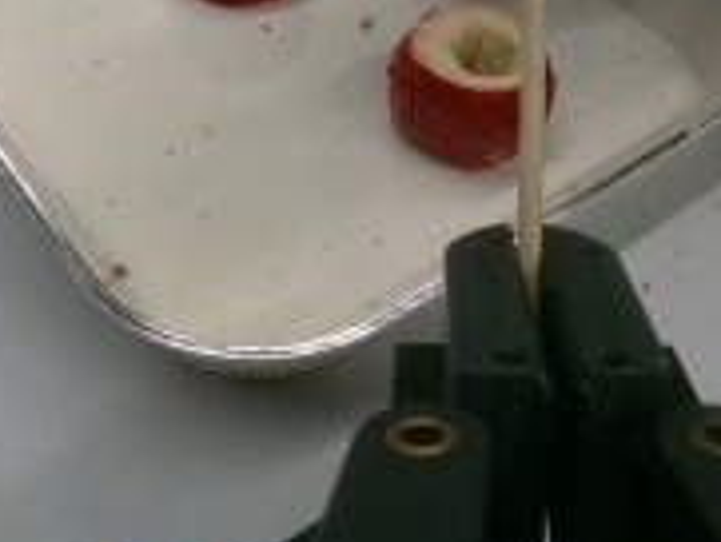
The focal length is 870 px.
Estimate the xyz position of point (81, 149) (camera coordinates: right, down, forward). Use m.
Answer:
(-0.050, -0.022, 0.159)

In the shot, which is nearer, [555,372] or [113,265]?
[555,372]

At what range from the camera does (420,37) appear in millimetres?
157

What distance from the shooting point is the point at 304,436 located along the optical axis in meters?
0.133

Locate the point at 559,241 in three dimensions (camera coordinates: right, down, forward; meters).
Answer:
(0.022, -0.003, 0.095)

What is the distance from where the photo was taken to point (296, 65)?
178mm

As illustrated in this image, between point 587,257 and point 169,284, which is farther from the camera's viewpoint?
point 169,284

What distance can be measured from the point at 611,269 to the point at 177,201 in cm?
8.9

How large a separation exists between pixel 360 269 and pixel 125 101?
5.7 centimetres

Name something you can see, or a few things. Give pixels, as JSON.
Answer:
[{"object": "thin wooden skewer", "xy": [535, 33]}]

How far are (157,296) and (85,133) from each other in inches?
1.53

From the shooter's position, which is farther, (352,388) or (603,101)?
(603,101)

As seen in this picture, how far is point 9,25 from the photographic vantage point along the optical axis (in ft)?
0.579

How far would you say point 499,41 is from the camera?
161mm

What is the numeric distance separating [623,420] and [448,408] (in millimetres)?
15

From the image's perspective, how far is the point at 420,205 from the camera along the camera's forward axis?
15.9cm

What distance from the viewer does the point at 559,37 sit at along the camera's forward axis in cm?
19.3

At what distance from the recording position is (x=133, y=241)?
0.149 metres
